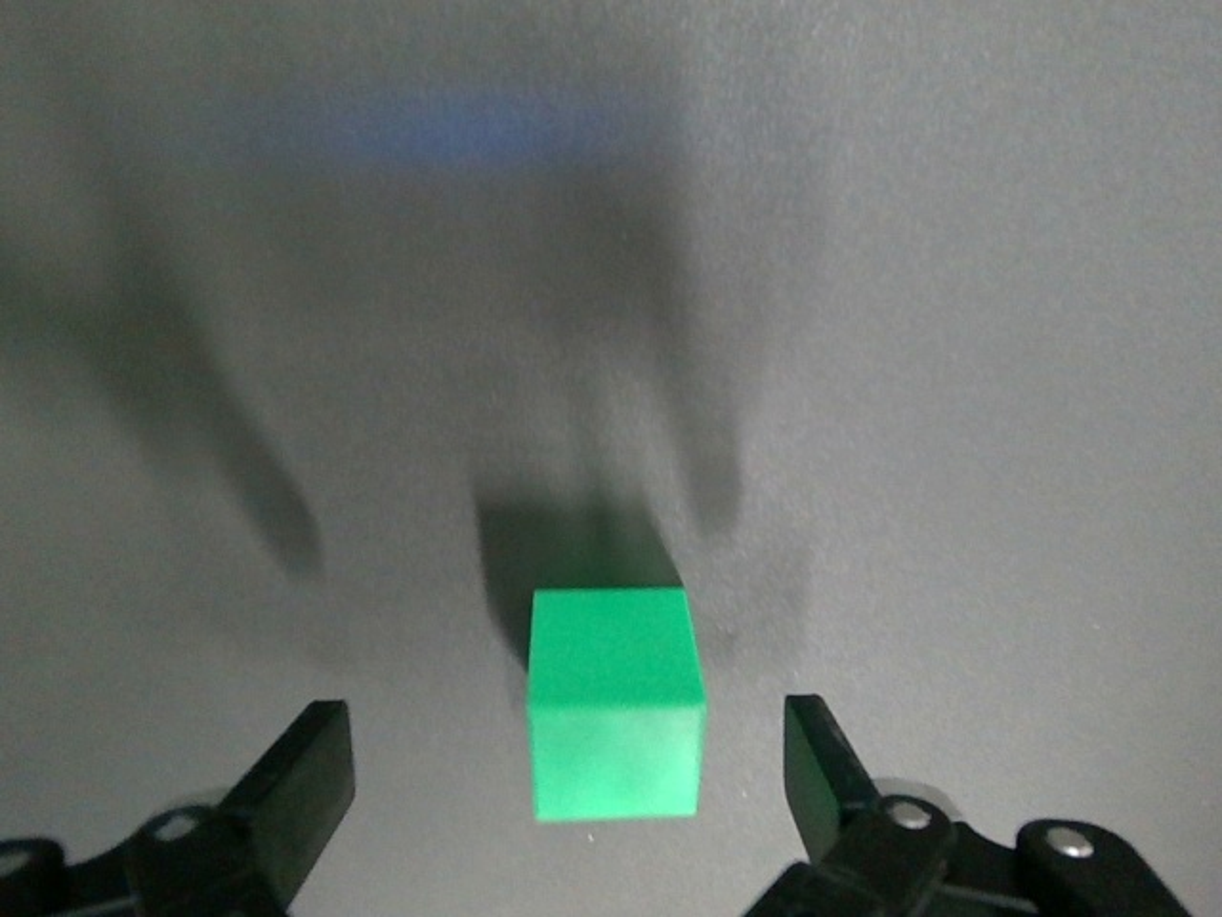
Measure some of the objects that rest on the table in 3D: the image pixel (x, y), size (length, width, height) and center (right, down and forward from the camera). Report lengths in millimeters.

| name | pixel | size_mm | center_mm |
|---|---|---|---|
| green cube | [617, 700] | [34, 34, 35] | [0, 52, 161] |

